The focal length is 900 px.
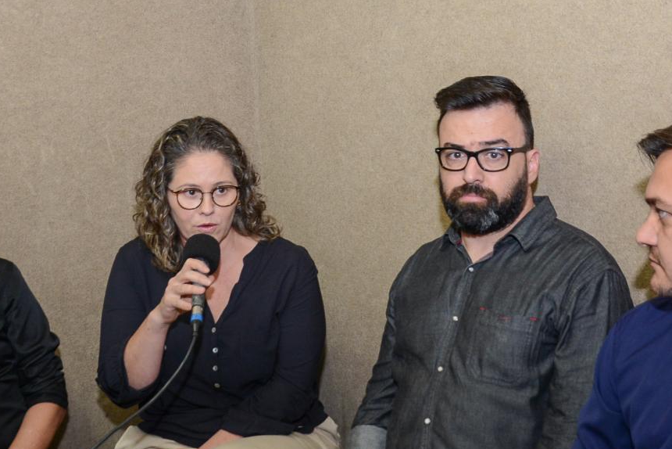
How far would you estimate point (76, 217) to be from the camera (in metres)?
3.08

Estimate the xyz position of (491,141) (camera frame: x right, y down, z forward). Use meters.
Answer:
(0.38, -0.20, 2.16)

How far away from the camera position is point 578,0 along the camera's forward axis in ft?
7.23

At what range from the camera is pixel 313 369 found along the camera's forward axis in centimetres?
261

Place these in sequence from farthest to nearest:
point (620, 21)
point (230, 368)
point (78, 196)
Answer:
point (78, 196)
point (230, 368)
point (620, 21)

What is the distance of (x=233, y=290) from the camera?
2.65m

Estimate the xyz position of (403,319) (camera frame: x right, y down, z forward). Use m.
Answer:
(0.18, 0.25, 2.33)

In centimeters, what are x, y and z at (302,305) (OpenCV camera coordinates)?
(-10, 24, 265)

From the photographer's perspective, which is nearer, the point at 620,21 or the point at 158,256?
the point at 620,21

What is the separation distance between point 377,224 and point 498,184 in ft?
2.66

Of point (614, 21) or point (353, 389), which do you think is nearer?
point (614, 21)

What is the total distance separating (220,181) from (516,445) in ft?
3.72

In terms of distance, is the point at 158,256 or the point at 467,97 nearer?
the point at 467,97

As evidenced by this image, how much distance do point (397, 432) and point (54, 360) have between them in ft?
3.73

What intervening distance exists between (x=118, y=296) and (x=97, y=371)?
516mm

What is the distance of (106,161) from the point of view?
3.14 m

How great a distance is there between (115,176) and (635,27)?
183cm

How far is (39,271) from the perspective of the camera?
303 centimetres

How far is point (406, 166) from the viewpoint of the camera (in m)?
2.77

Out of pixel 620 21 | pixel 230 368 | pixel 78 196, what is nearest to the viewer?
pixel 620 21

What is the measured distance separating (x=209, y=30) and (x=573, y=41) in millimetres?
1545

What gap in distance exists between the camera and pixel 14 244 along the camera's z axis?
298 cm

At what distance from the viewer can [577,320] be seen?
1986mm
